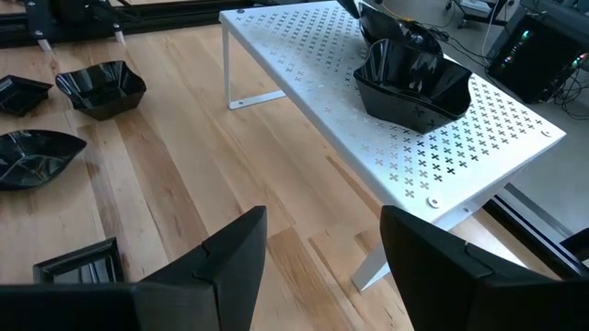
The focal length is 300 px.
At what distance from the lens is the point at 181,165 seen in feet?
1.188

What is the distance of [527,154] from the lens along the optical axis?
10.08 inches

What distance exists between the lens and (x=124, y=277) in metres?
0.269

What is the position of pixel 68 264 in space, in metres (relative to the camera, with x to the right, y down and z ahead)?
(-0.203, 0.087, 0.259)

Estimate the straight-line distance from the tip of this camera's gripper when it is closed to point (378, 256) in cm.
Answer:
15.3

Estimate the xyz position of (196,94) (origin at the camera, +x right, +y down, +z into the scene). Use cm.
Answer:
(-15.7, -10.9, 45.4)

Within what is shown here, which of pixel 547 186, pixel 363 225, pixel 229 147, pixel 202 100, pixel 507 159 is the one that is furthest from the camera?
pixel 547 186

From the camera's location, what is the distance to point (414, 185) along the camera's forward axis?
21.0 centimetres

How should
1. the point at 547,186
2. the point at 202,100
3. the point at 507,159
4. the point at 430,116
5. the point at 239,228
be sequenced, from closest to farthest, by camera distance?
the point at 239,228 < the point at 430,116 < the point at 507,159 < the point at 202,100 < the point at 547,186

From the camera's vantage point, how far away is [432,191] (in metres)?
0.209

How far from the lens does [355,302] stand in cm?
28.7

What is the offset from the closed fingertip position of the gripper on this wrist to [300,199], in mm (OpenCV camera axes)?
(-9, 22, 247)

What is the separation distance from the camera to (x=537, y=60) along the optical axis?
7.368ft

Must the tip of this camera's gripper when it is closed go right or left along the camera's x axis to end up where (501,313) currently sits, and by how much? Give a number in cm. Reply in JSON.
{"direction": "right", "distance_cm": 2.5}

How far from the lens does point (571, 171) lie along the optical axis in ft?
6.098

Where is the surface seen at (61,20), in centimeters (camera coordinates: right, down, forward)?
(-38.9, -23.6, 48.0)

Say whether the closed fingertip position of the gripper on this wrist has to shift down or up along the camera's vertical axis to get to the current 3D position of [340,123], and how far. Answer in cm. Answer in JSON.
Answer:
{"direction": "up", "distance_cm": 5.3}

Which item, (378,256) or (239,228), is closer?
(239,228)

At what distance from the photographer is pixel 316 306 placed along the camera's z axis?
0.279 metres

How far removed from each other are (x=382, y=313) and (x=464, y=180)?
15.1 cm

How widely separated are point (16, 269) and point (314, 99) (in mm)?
301

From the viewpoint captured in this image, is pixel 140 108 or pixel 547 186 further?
pixel 547 186

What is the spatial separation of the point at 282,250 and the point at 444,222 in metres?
0.199

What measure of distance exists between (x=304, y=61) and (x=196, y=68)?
0.273 metres

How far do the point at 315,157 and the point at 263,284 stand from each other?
7.16 inches

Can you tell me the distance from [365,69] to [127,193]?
28.0 cm

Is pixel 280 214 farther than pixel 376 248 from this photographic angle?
Yes
